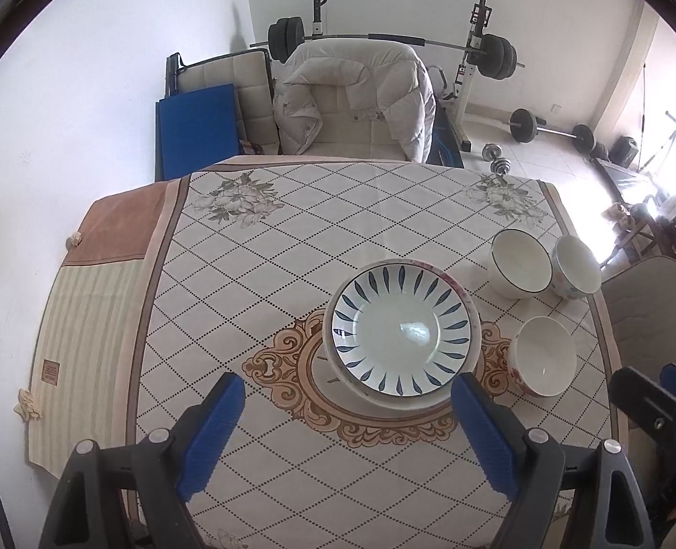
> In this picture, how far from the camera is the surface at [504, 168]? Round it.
59 in
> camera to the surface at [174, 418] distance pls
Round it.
13 in
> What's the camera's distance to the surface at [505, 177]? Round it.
21 in
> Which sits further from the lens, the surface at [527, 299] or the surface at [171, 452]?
the surface at [527, 299]
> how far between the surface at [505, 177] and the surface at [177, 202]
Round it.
28 in
